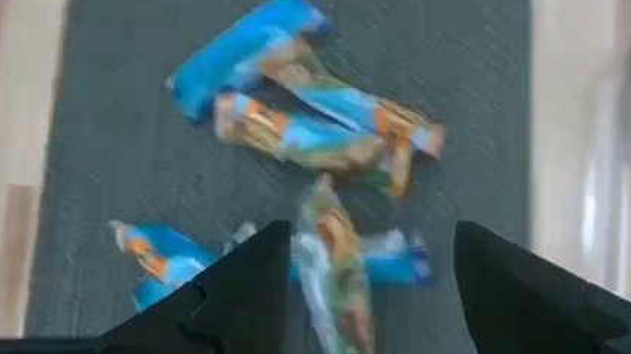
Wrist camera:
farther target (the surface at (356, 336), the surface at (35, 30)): the surface at (35, 30)
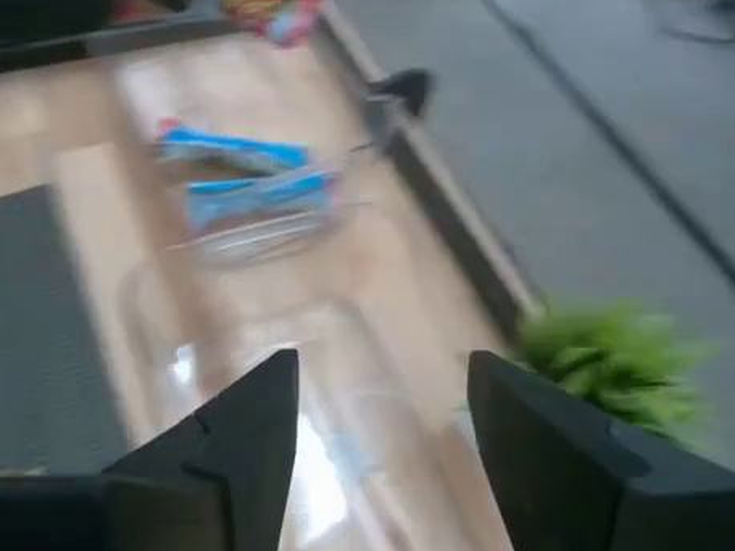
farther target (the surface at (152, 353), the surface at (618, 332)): the surface at (152, 353)
